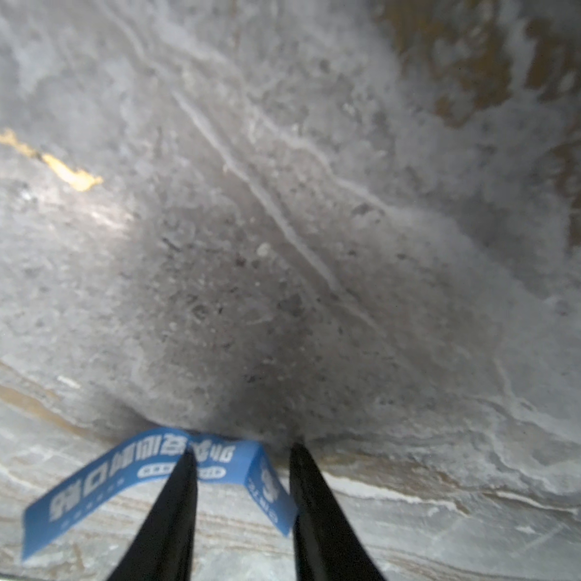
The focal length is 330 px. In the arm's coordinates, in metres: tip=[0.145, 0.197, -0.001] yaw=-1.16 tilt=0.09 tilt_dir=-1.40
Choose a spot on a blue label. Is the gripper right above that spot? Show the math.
Blue label: at (234, 463)
Where the gripper would land: (249, 469)
Gap right in the picture: about -0.005 m
Gap up in the picture: about 0.012 m
Picture right, in the arm's axes = (cos(yaw), sin(yaw)) = (cos(-1.16), sin(-1.16)) = (0.399, -0.917)
Picture up, in the arm's axes = (-sin(yaw), cos(yaw)) = (0.917, 0.399)
Move = gap right * picture right + gap up * picture up = -0.005 * (0.399, -0.917) + 0.012 * (0.917, 0.399) = (0.009, 0.009) m
Goal = tip + move = (0.145, 0.197) + (0.009, 0.009) = (0.154, 0.206) m
Distance to move = sqrt(0.009^2 + 0.009^2) = 0.013 m
Lined up (within 0.02 m)? 0.013 < 0.02, so yes
